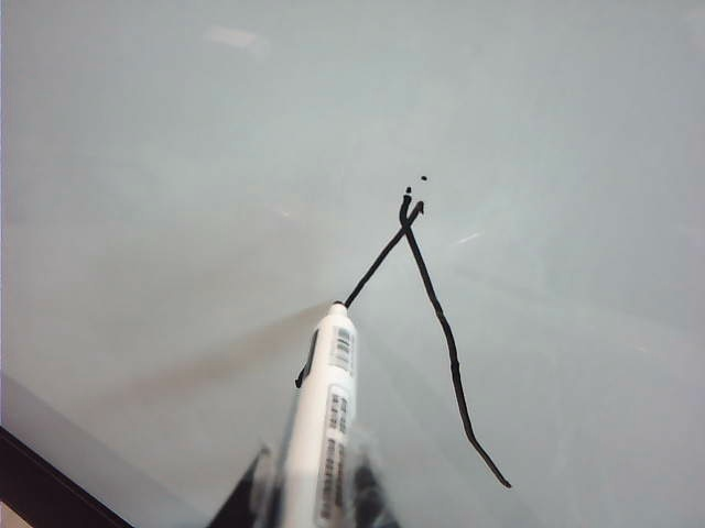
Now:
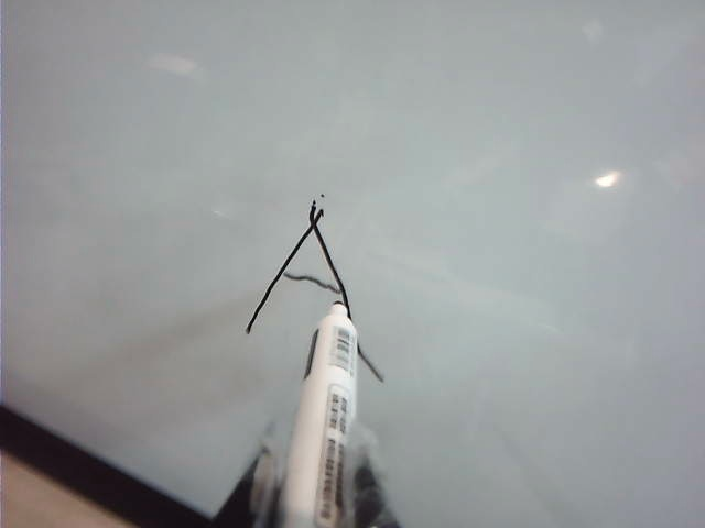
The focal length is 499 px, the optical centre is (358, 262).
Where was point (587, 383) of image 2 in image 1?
out of view
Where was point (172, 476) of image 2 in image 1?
out of view
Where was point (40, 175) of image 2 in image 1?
[34, 162]
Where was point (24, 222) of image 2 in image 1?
[21, 224]
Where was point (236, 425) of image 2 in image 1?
hidden
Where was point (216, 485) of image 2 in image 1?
out of view
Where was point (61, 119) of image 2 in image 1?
[54, 84]
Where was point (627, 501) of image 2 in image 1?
out of view
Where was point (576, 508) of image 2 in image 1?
out of view
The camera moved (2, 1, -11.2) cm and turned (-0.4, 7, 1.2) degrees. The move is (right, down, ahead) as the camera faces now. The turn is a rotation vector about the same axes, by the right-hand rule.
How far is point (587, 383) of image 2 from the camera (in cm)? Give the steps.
Same point in image 1: out of view, so can't triangulate
Estimated depth ≈ 27.0 cm
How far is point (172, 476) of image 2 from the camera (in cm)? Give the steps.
Same point in image 1: out of view, so can't triangulate
Estimated depth ≈ 42.6 cm
